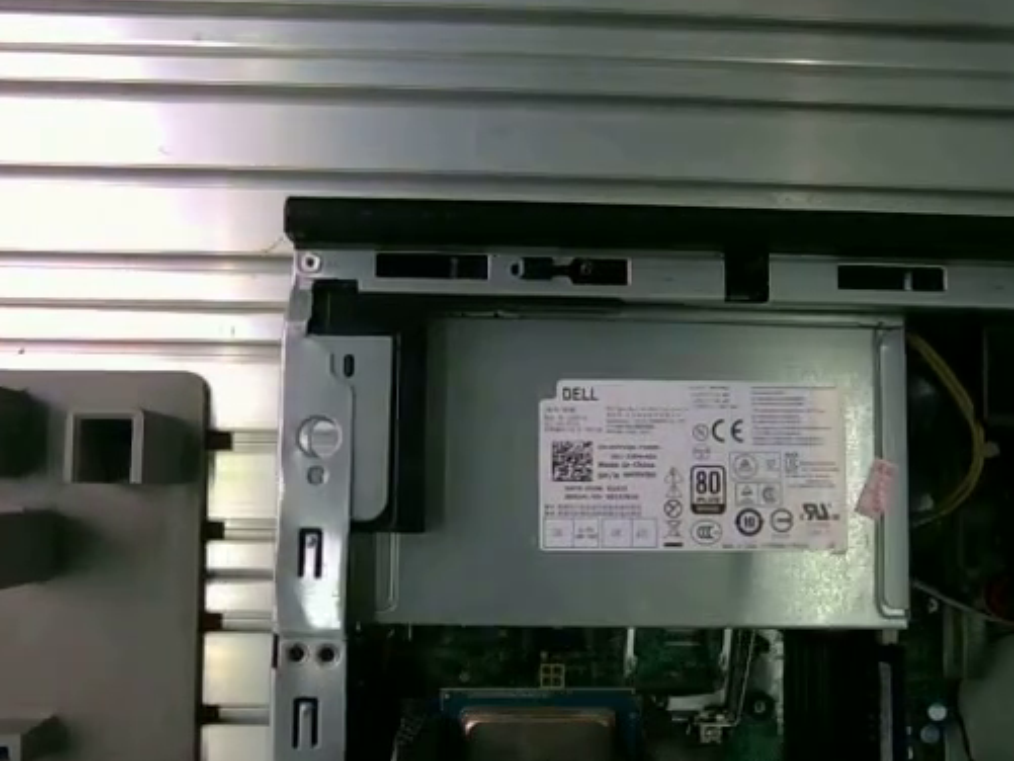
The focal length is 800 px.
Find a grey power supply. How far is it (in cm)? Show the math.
Position in the image: (656, 470)
Edge pixels: (638, 623), (641, 314)
Span in the image = sqrt((641 - 638)^2 + (623 - 314)^2) = 309 px
Actual span ≈ 7.7 cm
Distance from the camera = focal length * actual span / span in the image = 800 * 7.7 / 309 = 19.9 cm
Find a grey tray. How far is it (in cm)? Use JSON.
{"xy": [29, 602], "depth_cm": 34.2}
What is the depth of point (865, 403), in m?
0.202
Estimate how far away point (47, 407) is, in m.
0.348
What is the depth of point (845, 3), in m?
0.377
